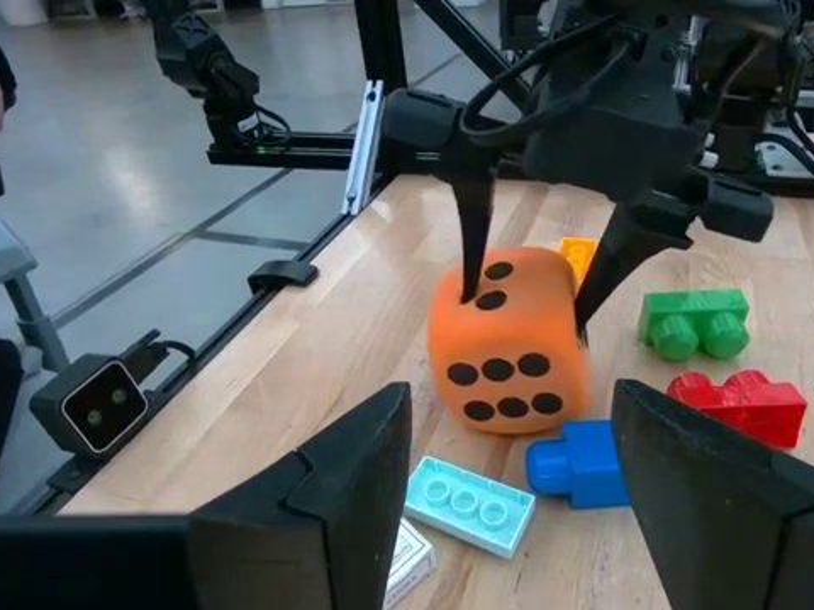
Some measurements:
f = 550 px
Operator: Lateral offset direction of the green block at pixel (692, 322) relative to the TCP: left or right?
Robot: right
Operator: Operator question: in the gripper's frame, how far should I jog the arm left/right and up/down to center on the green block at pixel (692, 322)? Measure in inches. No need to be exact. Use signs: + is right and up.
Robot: (6, -3)
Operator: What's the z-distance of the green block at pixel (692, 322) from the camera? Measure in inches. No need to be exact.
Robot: 14
